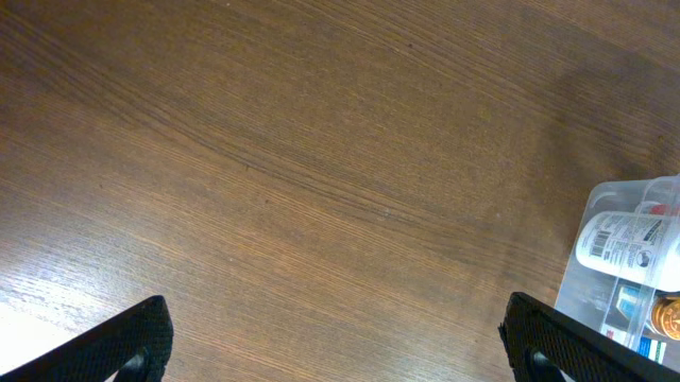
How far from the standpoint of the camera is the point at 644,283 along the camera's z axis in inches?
11.01

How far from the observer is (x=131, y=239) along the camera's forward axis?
0.339 m

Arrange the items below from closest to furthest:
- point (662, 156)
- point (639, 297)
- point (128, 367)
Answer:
point (128, 367) → point (639, 297) → point (662, 156)

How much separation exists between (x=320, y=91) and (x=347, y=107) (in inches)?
1.26

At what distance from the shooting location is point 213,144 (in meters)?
0.342

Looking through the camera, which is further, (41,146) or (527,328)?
(41,146)

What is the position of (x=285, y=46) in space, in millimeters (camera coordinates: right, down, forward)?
(-55, -146, 345)

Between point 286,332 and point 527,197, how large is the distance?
0.285 metres

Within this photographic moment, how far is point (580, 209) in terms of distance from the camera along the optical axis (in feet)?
1.187

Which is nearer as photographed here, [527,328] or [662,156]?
[527,328]

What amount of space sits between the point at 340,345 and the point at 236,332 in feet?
0.348

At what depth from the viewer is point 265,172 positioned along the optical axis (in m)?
0.345

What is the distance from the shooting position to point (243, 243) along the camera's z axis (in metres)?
0.345

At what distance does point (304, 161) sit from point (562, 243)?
0.284 metres

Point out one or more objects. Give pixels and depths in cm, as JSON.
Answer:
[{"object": "container", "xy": [615, 196], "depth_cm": 33.8}]

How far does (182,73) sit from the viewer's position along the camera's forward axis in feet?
1.115

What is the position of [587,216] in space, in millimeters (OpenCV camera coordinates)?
(258, 27, 357)

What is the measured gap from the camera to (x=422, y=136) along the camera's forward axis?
35.3 centimetres
